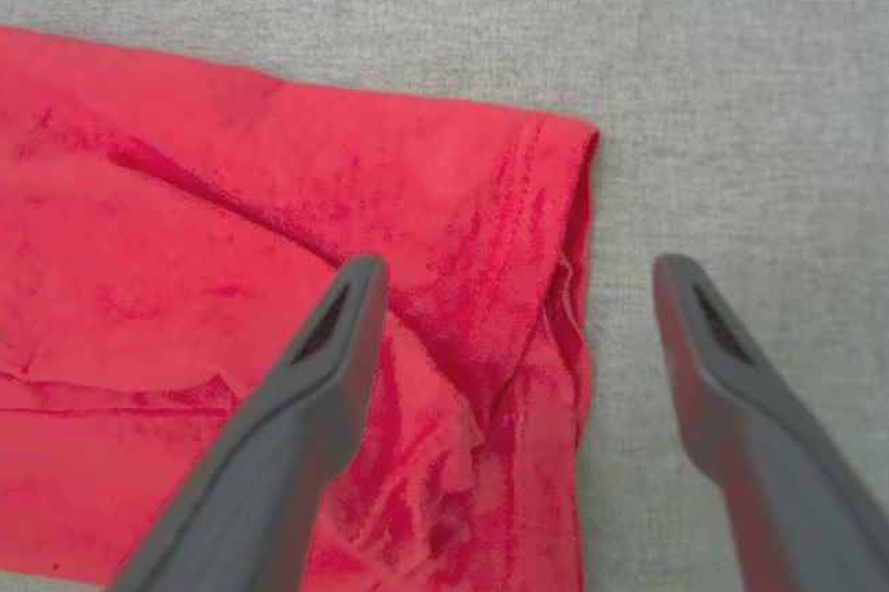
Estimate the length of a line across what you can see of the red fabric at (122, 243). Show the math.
Actual size ≈ 14.5 cm
Edges: (69, 577), (153, 52)
Size in pixels = √((153 - 69)² + (577 - 52)²) = 532 px
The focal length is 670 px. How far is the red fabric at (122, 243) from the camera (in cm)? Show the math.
Distance = focal length × actual size / size in pixels = 670 × 14.5 / 532 = 18.3 cm
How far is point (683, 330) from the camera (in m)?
0.094
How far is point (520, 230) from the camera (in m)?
0.162
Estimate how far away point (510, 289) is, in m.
0.162
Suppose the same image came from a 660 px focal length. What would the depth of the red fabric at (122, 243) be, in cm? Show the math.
Distance = focal length × actual size / size in pixels = 660 × 14.5 / 532 = 18.0 cm
